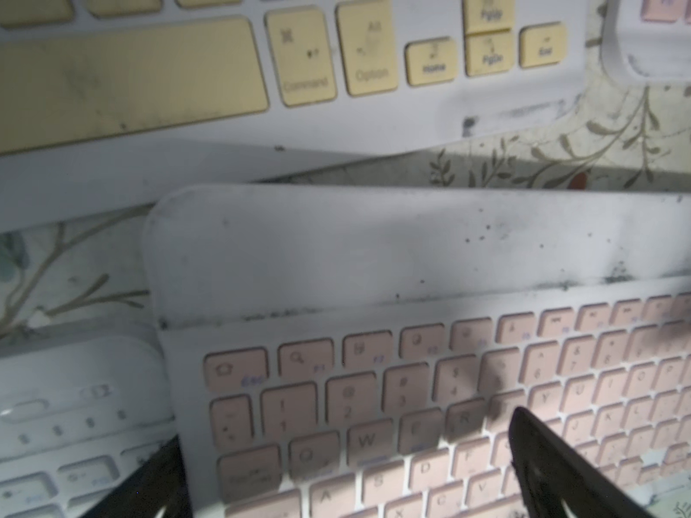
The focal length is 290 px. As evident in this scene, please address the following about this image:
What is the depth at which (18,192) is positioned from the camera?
0.07 metres

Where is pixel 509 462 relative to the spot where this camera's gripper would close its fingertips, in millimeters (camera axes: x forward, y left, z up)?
(6, -53, -18)

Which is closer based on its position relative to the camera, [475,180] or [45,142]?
[45,142]

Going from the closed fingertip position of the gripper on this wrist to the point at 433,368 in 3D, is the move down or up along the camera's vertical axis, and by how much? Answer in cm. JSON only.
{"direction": "up", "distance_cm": 2.0}

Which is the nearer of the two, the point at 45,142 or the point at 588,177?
the point at 45,142

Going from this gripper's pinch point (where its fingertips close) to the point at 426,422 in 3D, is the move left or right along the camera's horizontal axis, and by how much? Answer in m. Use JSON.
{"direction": "right", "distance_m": 0.019}

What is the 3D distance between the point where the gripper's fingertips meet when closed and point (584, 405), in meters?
0.08

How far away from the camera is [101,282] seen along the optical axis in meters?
0.08

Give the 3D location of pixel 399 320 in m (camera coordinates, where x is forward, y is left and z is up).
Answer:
(0.077, -0.015, -0.016)

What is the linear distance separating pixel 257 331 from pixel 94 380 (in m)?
0.05

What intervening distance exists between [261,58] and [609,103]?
10.7 centimetres

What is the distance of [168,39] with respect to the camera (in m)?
0.07

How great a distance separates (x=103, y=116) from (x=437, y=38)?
0.267 ft

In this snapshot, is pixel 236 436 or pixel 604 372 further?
pixel 604 372

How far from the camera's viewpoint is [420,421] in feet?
0.29

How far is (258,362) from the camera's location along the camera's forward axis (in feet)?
0.24

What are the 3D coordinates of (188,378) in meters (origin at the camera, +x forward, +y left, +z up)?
(0.069, 0.036, -0.026)

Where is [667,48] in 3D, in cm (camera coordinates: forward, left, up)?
(8.2, -9.8, 6.0)

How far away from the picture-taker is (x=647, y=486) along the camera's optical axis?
0.15 metres

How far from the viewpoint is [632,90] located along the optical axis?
8.9 centimetres

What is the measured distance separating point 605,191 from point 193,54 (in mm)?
132

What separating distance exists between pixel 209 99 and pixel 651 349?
0.16 m

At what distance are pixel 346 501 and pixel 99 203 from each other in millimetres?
105

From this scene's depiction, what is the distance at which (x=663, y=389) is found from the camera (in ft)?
0.35

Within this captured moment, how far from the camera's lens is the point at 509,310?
8.2cm
